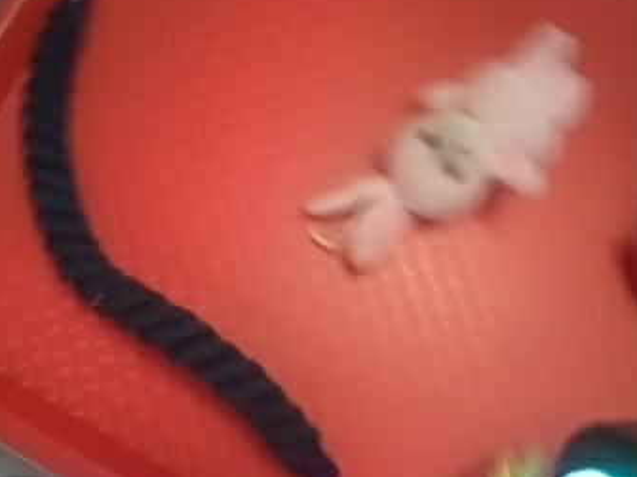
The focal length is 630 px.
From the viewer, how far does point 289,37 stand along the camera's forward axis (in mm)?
259

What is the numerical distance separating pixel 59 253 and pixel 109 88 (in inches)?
2.76

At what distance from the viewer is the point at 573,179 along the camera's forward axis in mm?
249

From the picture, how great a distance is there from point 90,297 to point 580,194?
19.0 cm

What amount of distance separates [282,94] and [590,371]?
161 millimetres

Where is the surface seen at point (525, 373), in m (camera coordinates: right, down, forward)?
(0.078, 0.051, 0.232)

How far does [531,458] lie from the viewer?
21.2 centimetres

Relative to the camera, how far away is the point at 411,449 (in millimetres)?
225

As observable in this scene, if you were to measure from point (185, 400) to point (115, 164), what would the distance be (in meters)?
0.095

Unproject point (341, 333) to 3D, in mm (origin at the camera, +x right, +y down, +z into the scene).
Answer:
(8, 35, 234)

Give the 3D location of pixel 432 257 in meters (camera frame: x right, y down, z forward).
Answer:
(0.044, 0.007, 0.241)

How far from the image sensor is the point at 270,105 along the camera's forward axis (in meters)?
0.252

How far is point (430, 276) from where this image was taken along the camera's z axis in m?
0.239

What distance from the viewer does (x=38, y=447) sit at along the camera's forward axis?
21.2cm

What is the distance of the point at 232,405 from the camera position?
21.0 cm

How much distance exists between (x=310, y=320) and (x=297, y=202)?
0.046m

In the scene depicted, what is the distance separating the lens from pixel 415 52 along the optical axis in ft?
0.848

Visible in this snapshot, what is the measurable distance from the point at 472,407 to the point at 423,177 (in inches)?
3.45
